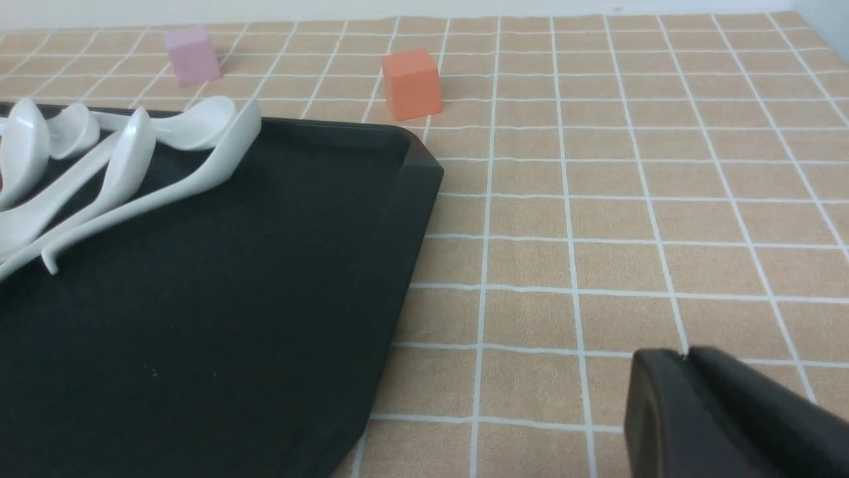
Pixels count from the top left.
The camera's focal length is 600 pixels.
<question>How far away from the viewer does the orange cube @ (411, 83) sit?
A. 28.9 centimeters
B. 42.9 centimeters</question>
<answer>B</answer>
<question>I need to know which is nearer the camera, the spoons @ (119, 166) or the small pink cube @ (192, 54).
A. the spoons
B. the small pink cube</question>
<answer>A</answer>
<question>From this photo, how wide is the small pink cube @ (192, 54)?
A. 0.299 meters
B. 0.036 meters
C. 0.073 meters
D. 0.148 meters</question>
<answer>B</answer>
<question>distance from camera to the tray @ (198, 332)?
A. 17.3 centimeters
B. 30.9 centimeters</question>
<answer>B</answer>
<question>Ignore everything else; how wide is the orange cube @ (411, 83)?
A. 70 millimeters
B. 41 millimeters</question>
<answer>B</answer>
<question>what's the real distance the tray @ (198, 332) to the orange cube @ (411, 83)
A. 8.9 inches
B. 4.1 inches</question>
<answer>A</answer>
